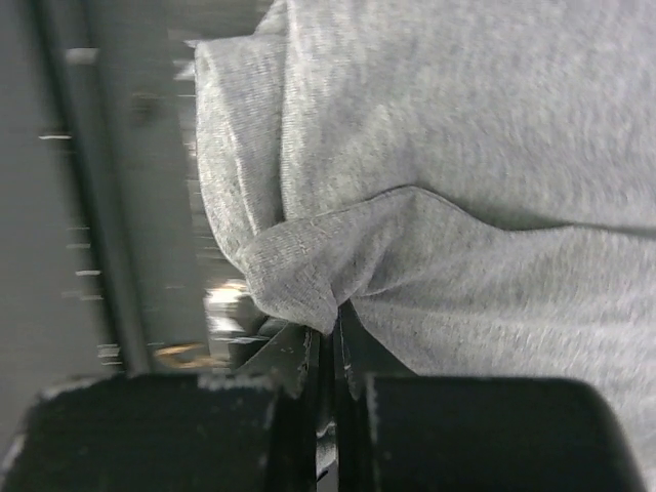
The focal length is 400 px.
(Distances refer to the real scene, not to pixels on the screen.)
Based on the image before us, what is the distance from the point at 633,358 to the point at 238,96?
0.172m

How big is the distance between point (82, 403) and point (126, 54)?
12.0 cm

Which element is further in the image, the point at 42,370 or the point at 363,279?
the point at 42,370

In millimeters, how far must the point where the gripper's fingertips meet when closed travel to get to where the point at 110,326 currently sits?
87

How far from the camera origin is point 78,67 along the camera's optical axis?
0.120 meters

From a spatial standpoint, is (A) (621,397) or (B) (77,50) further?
(A) (621,397)

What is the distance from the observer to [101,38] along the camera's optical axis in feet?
0.385

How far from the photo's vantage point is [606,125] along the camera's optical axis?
12.4 centimetres

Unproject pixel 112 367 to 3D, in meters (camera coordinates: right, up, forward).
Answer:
(-0.091, -0.048, 0.164)

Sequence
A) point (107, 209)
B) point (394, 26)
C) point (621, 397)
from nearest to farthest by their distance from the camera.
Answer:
point (394, 26)
point (107, 209)
point (621, 397)

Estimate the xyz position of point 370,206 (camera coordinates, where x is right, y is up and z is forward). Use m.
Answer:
(0.012, 0.013, 0.121)

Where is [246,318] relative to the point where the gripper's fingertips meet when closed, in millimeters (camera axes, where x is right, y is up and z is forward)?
(-31, -7, 7)

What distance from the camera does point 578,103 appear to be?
0.121m

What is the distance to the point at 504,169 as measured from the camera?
0.127 meters

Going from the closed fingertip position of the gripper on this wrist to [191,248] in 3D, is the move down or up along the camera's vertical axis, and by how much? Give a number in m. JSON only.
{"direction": "up", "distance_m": 0.020}

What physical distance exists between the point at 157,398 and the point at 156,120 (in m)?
0.117

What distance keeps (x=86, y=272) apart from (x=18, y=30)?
0.258 feet

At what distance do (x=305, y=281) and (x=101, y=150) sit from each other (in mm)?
82

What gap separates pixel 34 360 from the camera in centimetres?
16.0

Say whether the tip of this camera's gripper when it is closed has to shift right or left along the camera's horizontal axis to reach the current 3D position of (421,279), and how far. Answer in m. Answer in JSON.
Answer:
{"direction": "right", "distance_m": 0.032}

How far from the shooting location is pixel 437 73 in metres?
0.117

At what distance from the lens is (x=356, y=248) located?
0.406 ft

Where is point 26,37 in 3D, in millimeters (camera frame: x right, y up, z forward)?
(-90, 63, 117)

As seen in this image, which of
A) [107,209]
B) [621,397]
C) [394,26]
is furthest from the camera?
[621,397]

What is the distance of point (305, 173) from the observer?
119 millimetres

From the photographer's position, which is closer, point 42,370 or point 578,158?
point 578,158

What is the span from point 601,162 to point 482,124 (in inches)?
1.65
